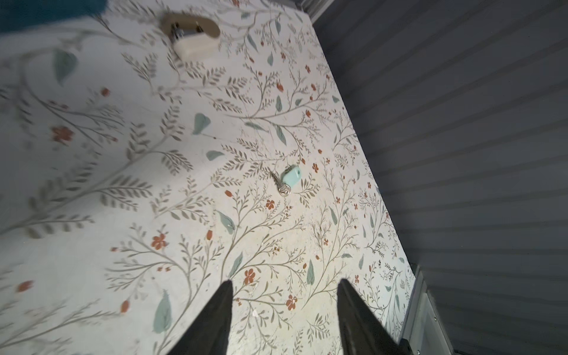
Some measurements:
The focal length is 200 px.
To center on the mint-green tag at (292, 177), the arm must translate right.
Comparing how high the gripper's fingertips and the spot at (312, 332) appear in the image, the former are higher.
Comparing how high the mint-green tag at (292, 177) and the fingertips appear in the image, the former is higher.
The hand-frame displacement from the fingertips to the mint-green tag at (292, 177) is 0.017 m to the right, 0.055 m down and 0.225 m forward.
